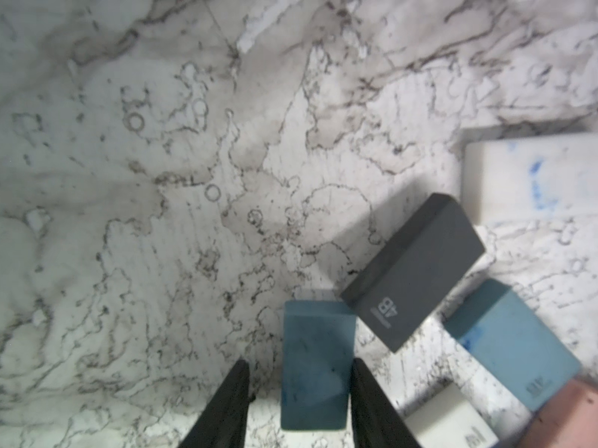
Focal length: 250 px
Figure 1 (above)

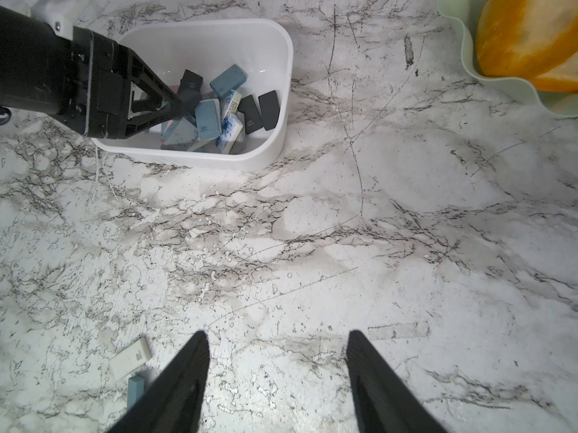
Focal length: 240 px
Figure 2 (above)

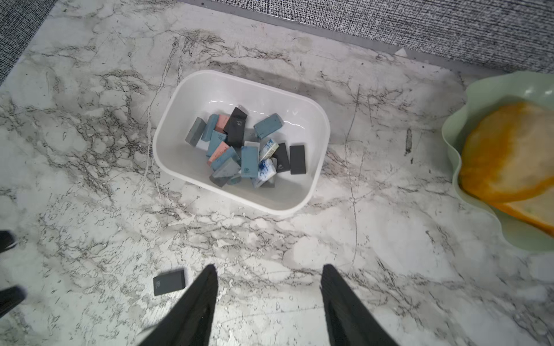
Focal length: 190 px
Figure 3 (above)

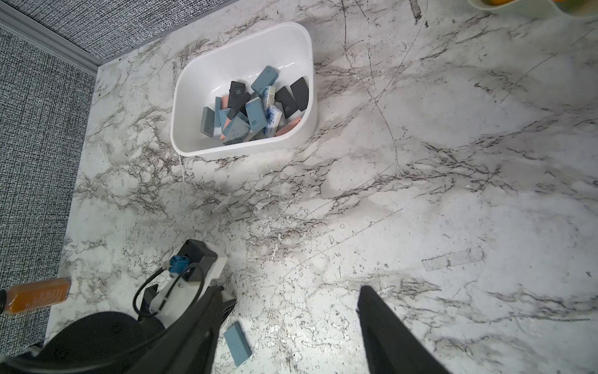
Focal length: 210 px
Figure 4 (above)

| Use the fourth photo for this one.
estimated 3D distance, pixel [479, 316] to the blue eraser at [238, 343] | 12 inches |
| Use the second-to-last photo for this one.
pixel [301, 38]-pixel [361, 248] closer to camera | Pixel [361, 248] |
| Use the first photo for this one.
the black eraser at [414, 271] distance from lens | 3 inches |
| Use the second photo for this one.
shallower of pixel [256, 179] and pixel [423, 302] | Pixel [423, 302] |
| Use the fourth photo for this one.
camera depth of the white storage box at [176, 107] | 14 inches |
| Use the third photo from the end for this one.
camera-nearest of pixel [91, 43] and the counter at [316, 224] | Pixel [91, 43] |
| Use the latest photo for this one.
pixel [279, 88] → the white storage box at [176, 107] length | 7 inches |
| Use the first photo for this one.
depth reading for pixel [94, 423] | 4 inches |
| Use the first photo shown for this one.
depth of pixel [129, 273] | 3 inches |
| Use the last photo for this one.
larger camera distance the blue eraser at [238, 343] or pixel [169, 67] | Pixel [169, 67] |
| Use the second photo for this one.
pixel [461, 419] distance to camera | 9 inches |
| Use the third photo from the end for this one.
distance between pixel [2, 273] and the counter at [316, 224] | 18 inches |
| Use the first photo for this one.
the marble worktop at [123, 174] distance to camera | 3 inches |
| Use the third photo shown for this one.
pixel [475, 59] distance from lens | 13 inches |
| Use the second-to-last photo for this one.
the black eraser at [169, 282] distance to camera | 12 inches |
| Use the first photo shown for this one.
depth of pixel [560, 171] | 3 inches |
